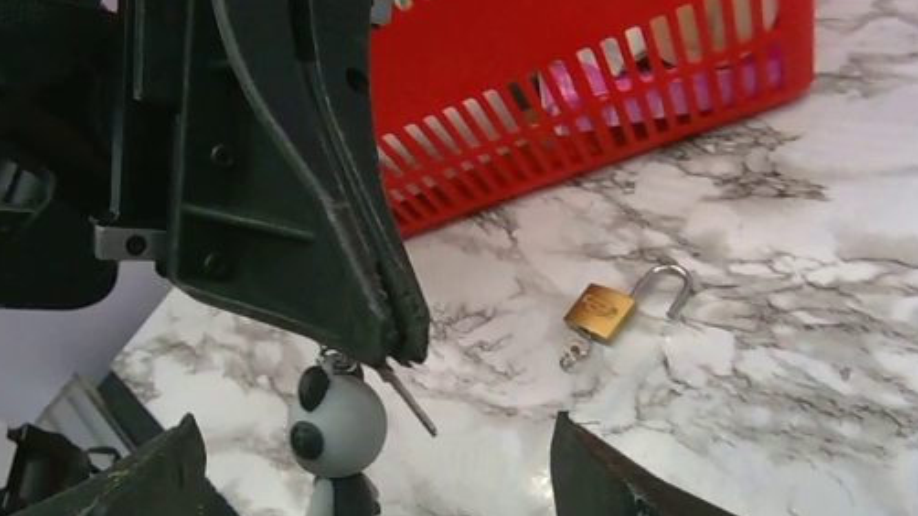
With y pointing up, when moving the mouse from the panda charm at (x=337, y=456) to the brass padlock at (x=606, y=310), is the vertical offset negative or positive?
Answer: Positive.
Sorting the panda charm at (x=337, y=456) and the brass padlock at (x=606, y=310) by pixel row counted from the top, largest first, which ends up first in the list: the brass padlock at (x=606, y=310) or the panda charm at (x=337, y=456)?
Answer: The panda charm.
Suppose the brass padlock at (x=606, y=310) were placed in the panda charm at (x=337, y=456)'s spot. Would it appear smaller in the camera image than it does now?
Answer: No.
Claim one: the panda charm at (x=337, y=456) sits left of the brass padlock at (x=606, y=310). Claim two: the panda charm at (x=337, y=456) sits right of the brass padlock at (x=606, y=310). Which claim is true, the first claim or the second claim?
Answer: The first claim.
If the image were rotated by four quarter turns, would the brass padlock at (x=606, y=310) sit on the right or left?
Answer: Right.
